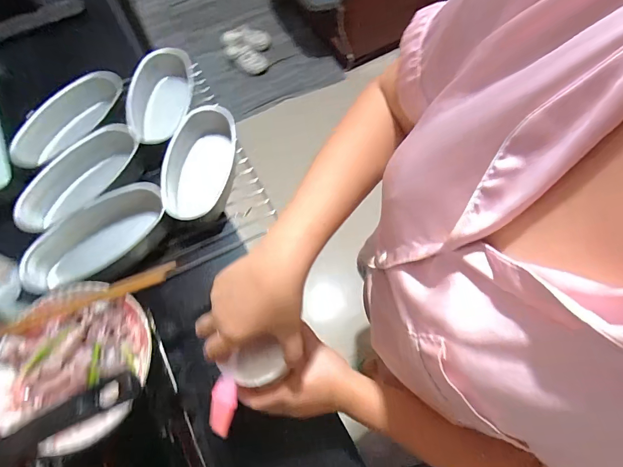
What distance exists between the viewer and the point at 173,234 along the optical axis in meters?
0.606

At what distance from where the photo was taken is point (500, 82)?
221 mm

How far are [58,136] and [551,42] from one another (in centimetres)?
75.1

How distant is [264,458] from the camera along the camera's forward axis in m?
0.471

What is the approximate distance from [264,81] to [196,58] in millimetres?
398

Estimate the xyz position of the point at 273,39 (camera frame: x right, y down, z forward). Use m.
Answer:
(-0.204, -1.050, 1.994)

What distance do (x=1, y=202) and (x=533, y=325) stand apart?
31.04 inches

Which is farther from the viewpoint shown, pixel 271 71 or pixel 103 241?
pixel 271 71

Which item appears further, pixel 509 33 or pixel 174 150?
pixel 174 150

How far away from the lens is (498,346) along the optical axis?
0.209 m

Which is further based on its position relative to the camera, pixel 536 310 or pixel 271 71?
pixel 271 71

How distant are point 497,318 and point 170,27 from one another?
7.910ft

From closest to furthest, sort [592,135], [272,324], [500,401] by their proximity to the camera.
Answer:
[592,135]
[500,401]
[272,324]

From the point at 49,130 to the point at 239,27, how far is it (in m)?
1.686

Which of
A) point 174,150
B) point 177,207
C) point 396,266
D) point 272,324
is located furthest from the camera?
point 174,150

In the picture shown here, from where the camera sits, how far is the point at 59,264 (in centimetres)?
58.4

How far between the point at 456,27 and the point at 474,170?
0.119 m

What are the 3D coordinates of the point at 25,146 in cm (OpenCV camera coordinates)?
(-49.1, -14.9, 63.1)

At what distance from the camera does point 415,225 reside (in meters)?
0.271

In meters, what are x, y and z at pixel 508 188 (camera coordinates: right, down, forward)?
(0.115, -0.026, 0.211)

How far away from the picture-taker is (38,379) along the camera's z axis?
16.23 inches

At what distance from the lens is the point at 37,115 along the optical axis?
0.633 m

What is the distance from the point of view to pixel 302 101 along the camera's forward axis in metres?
1.761
